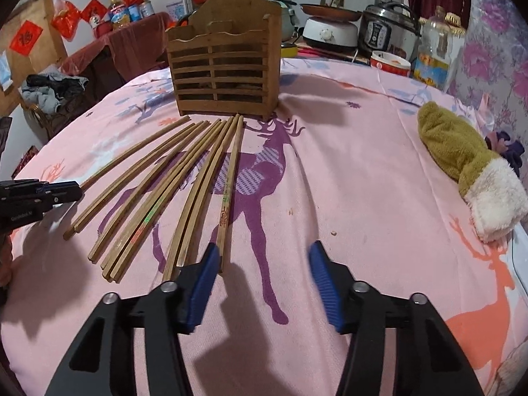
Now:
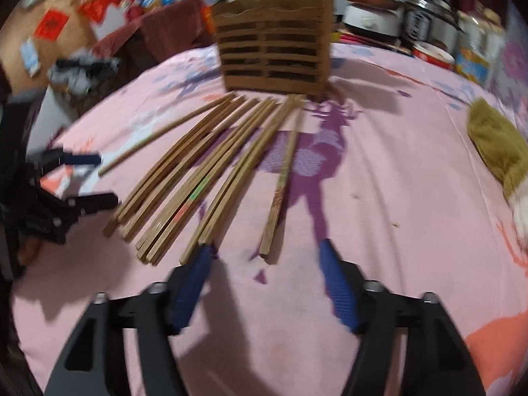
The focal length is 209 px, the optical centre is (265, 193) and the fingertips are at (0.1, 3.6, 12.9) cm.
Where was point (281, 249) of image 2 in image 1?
[229, 261]
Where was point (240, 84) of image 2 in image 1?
[192, 108]
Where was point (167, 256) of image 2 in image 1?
[127, 274]
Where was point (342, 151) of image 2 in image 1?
[282, 169]
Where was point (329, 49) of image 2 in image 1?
[279, 67]
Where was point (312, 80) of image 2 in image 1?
[259, 101]
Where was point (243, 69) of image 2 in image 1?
[195, 93]
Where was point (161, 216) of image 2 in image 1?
[121, 238]
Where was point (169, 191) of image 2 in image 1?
[127, 214]
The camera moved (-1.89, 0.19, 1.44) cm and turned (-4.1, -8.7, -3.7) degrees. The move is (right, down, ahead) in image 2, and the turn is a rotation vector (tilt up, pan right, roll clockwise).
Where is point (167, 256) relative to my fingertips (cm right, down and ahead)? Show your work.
Match in image 1: (127, 274)
Lens distortion: too large to triangulate
Depth ≈ 12.3 cm
Right of the camera ≈ -6.5 cm
Down from the camera ≈ 4.2 cm
From the fingertips = (right, down, depth) - fingertips = (-6.5, 4.2, 12.3) - (0.1, 3.6, 12.9) = (-6.6, 0.6, -0.6) cm
Between the fingers? no
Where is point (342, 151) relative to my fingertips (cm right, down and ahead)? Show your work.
Match in image 1: (282, 169)
Lens distortion: too large to triangulate
Depth ≈ 16.4 cm
Right of the camera ≈ 6.4 cm
Down from the camera ≈ -3.5 cm
From the fingertips = (right, down, depth) - fingertips = (6.4, -3.5, 16.4) - (0.1, 3.6, 12.9) = (6.3, -7.1, 3.5) cm
Between the fingers? no
